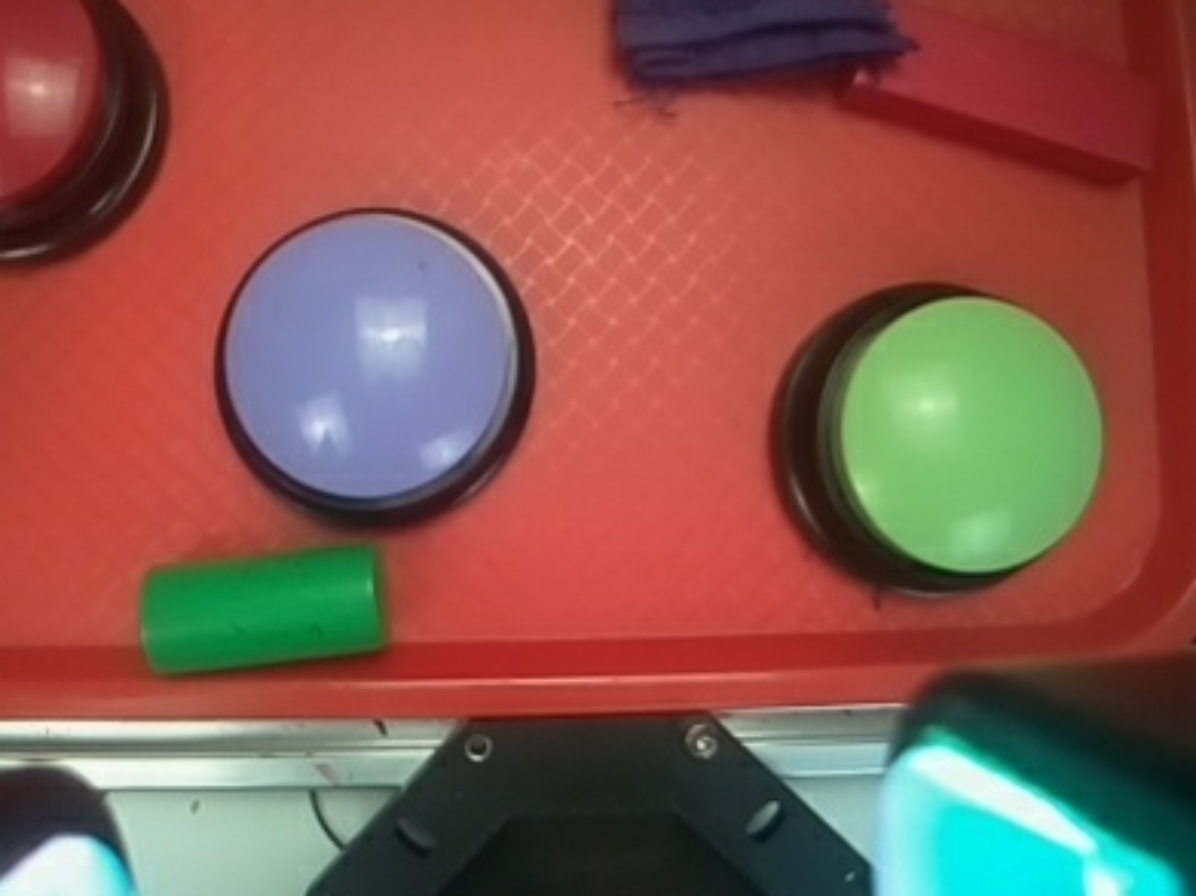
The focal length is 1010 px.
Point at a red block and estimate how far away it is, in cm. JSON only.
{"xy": [1001, 96], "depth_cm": 27.9}
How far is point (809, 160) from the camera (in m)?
0.286
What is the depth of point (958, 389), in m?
0.248
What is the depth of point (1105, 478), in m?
0.286
